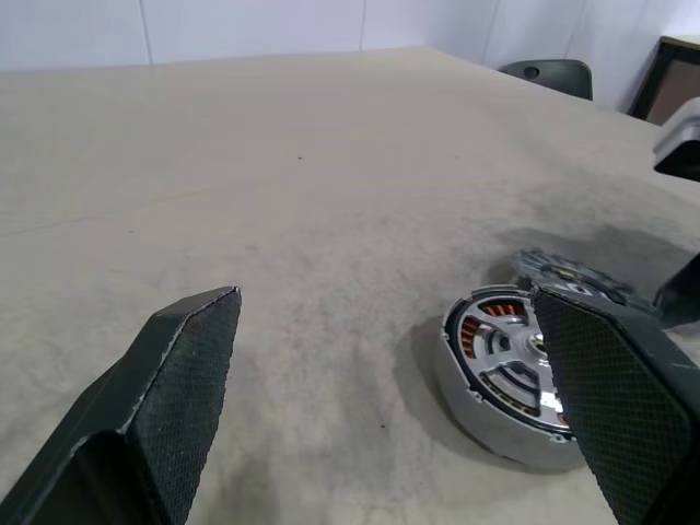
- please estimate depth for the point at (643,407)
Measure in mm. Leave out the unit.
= 65
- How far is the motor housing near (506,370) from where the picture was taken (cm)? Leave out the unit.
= 18.0
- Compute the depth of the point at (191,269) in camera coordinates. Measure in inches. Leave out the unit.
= 10.3
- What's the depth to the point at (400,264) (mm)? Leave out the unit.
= 287
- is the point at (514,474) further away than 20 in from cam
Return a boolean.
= False
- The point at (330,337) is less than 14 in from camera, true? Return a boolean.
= True
